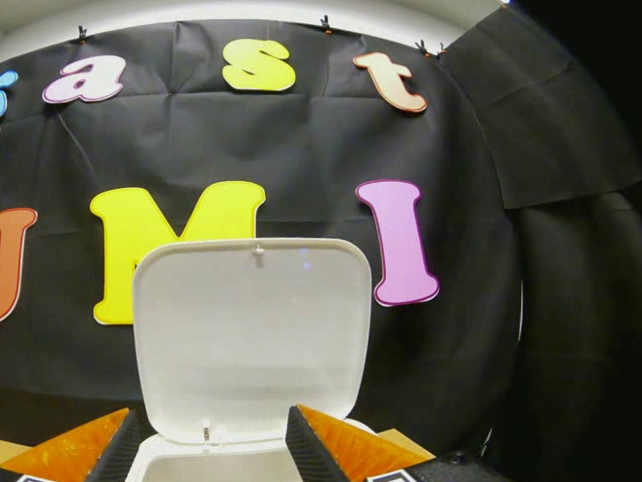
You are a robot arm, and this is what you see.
the spot at pixel (x=307, y=207) z distance from camera: 59.8 centimeters
3D dist the spot at pixel (x=7, y=358) to the spot at pixel (x=224, y=130): 67.3 centimeters
the spot at pixel (x=179, y=93) distance to camera: 57.8 centimeters
the spot at pixel (x=469, y=251) camera depth: 71.1 centimeters
the spot at pixel (x=187, y=404) observed depth: 18.0 centimeters
real distance the spot at pixel (x=307, y=207) to the spot at pixel (x=469, y=251): 42.4 centimeters
the spot at pixel (x=224, y=130) distance to camera: 59.1 centimeters
